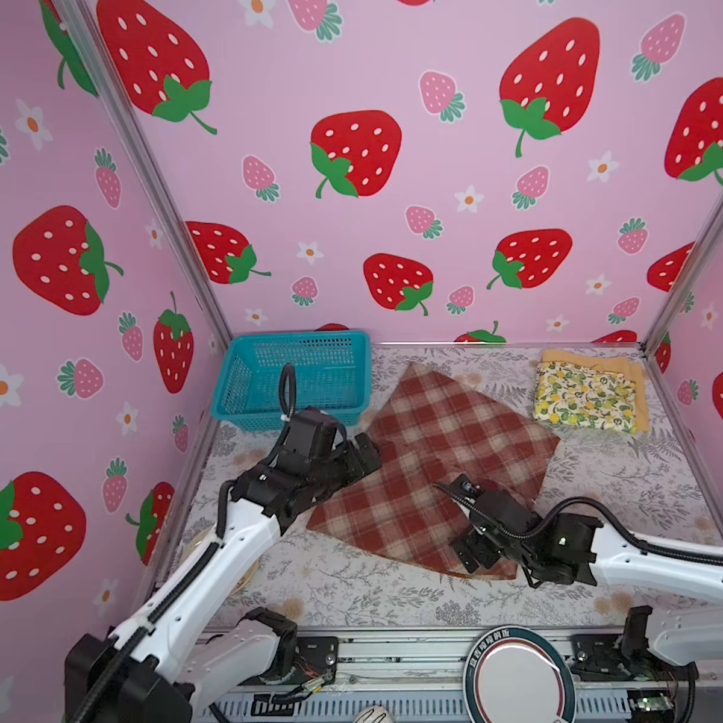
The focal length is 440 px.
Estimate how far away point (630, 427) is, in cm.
101.7
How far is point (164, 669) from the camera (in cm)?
40.0
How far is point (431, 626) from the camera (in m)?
0.795
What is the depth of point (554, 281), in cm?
111.6
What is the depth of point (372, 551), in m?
0.871
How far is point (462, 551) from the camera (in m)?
0.715
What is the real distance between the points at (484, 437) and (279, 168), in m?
0.732
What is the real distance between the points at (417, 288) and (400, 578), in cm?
69.2
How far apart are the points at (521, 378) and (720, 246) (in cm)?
53.5
